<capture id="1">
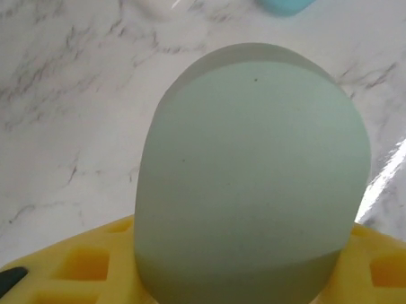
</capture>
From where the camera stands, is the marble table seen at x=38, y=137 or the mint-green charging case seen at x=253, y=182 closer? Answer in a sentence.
The mint-green charging case sits closer.
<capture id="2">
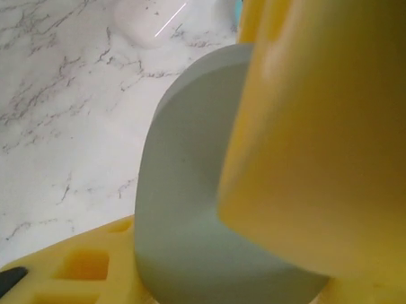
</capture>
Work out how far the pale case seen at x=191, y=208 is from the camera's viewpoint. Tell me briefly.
Roughly 2.3 inches.
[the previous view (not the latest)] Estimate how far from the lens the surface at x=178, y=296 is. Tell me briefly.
2.8 inches from the camera.
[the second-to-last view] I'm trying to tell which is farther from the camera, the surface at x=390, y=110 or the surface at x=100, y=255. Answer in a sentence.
The surface at x=390, y=110 is further.
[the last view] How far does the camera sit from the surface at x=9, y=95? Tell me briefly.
Maybe 10.7 inches.
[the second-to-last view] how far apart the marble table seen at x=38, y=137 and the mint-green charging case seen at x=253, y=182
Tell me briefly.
~8.9 inches
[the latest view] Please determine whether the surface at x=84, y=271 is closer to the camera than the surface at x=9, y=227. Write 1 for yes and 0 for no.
1
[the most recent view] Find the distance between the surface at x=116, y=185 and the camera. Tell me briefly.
About 10.7 inches.
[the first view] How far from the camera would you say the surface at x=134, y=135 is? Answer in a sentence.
I'd estimate 9.9 inches.
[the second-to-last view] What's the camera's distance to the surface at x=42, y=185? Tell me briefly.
About 10.0 inches.
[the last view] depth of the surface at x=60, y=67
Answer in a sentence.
It's 10.7 inches away.
